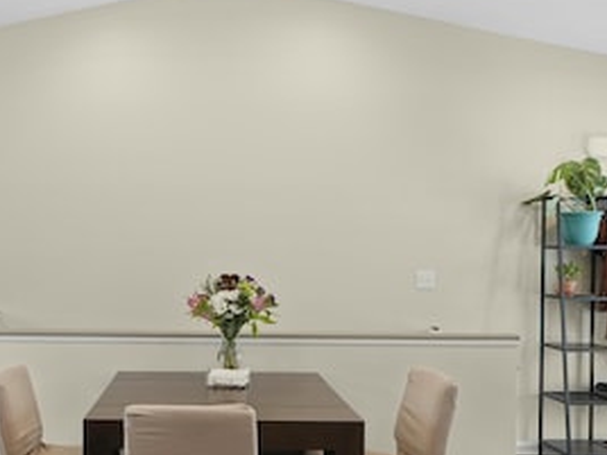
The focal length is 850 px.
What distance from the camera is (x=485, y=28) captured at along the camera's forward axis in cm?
574

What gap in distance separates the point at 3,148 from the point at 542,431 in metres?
3.98

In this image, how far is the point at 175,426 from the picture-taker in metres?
2.49

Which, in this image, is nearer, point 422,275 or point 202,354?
point 202,354

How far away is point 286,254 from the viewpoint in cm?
557

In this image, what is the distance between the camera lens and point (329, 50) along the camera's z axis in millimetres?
5684

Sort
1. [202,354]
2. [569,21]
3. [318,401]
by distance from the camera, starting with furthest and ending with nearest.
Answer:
[569,21]
[202,354]
[318,401]

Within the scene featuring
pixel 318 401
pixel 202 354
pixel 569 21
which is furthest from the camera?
pixel 569 21

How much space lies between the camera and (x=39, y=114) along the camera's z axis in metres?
5.45

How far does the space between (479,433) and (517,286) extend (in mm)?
1885

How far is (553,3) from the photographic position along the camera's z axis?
16.7 feet

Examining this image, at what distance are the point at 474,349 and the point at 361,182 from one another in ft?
6.19

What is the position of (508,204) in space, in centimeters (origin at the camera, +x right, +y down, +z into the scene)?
(132, -14, 574)

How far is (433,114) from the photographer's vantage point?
18.8 ft

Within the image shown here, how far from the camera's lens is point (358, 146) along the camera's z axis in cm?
566

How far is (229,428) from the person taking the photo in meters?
2.50

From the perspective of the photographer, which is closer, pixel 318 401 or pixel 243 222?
pixel 318 401

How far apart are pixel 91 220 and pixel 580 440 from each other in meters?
3.51

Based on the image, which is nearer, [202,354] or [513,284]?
[202,354]

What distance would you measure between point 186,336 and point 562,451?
283 cm

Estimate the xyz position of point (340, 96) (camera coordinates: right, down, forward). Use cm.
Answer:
(23, -86, 568)

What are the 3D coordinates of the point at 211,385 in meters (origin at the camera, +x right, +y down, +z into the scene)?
(-0.37, 0.64, 3.35)

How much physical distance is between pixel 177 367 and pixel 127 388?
0.60m
